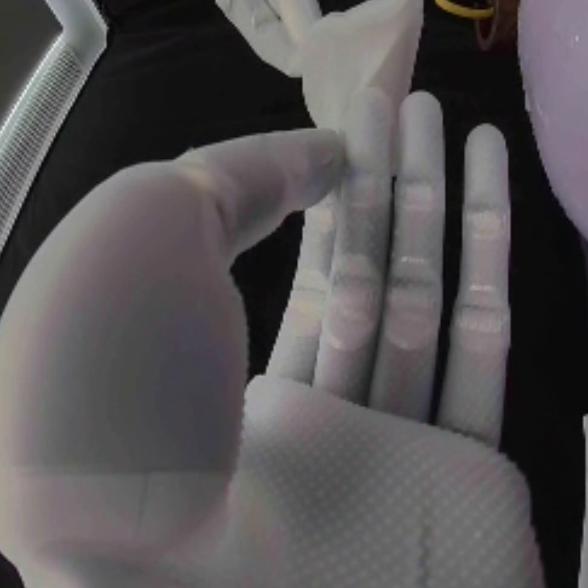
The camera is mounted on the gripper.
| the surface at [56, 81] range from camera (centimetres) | 97 |
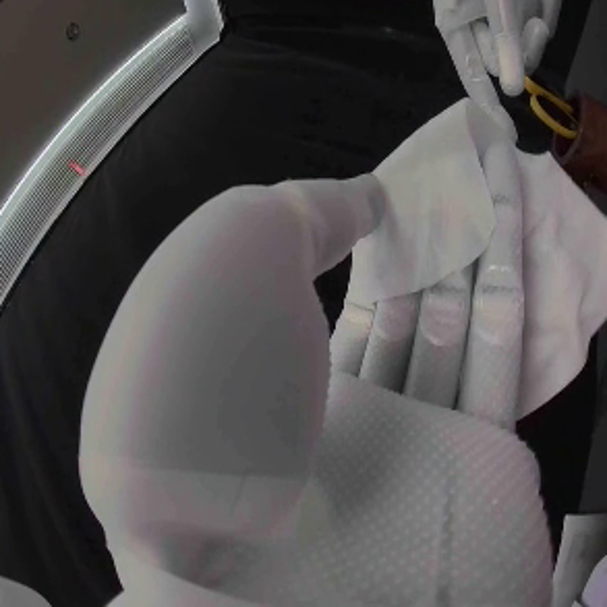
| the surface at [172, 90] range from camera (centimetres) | 103 |
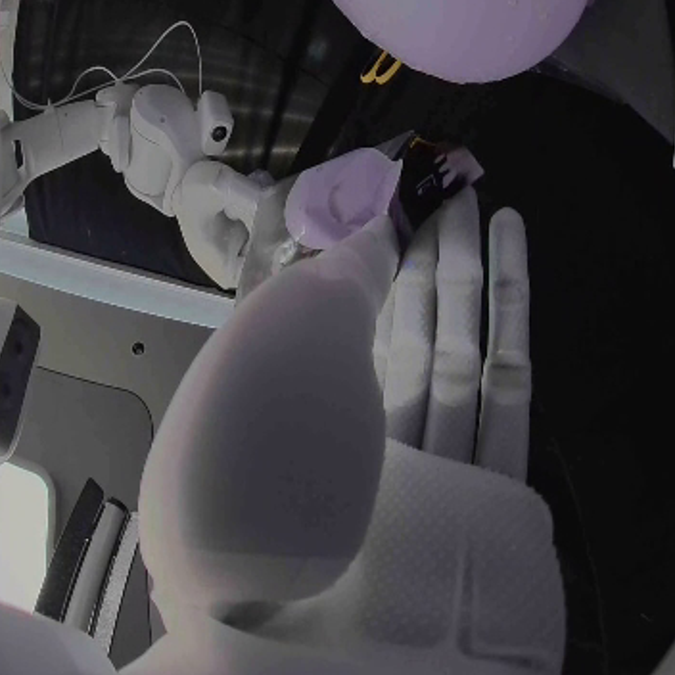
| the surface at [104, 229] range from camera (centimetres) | 103 |
